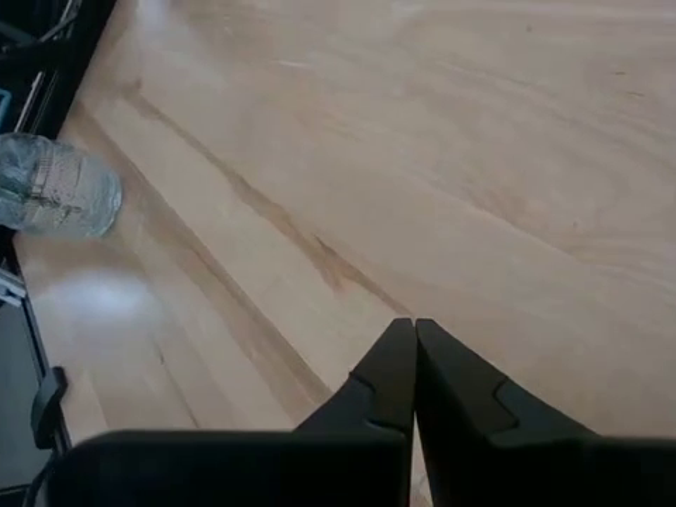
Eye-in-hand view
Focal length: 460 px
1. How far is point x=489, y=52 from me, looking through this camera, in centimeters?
Roughly 17.4 cm.
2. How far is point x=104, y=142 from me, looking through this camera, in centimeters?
Roughly 42.4 cm.
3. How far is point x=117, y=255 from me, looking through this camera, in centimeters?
Roughly 35.5 cm.
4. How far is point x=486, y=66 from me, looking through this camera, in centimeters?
Roughly 17.3 cm.
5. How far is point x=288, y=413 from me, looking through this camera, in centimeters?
Roughly 20.4 cm.
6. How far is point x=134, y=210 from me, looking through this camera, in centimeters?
Roughly 35.2 cm.
